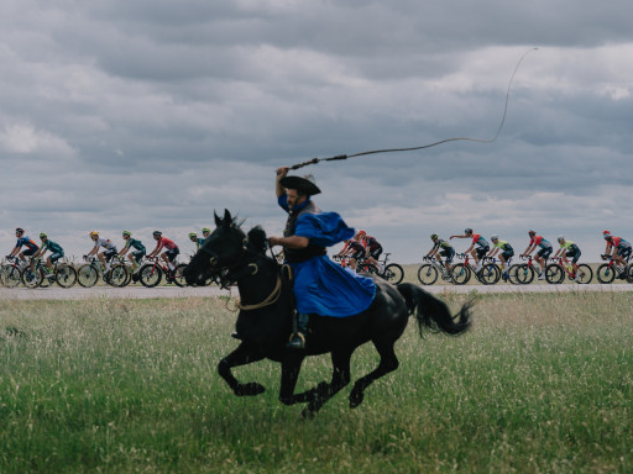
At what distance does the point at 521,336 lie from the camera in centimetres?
1235

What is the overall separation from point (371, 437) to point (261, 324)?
4.67 ft

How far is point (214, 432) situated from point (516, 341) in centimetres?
721

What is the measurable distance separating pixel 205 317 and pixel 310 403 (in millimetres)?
8580

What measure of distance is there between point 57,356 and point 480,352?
20.7 ft

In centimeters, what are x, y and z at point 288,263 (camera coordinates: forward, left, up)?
(670, 27, -26)

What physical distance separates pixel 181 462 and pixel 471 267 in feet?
89.0

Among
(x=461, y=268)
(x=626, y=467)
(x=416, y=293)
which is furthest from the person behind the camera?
(x=461, y=268)

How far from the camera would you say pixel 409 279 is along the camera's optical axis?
137 feet

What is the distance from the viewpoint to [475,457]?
5710 mm

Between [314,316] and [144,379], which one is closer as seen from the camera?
[314,316]

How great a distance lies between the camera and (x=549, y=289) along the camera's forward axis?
85.2 ft

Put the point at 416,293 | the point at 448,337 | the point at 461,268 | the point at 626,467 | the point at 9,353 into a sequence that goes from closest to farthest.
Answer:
1. the point at 626,467
2. the point at 416,293
3. the point at 9,353
4. the point at 448,337
5. the point at 461,268

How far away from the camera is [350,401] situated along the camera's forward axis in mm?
6784

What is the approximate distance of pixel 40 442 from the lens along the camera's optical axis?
5891 mm

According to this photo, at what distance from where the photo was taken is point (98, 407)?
705 cm

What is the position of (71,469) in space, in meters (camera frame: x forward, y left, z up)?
(5.53, 1.99, -1.89)

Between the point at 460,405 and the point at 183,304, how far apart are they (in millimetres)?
13014

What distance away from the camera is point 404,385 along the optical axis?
795 centimetres

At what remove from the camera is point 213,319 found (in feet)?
47.9

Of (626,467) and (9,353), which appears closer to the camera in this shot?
(626,467)

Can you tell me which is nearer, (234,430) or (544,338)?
(234,430)

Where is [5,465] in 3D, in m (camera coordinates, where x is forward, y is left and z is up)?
(5.56, 2.54, -1.87)
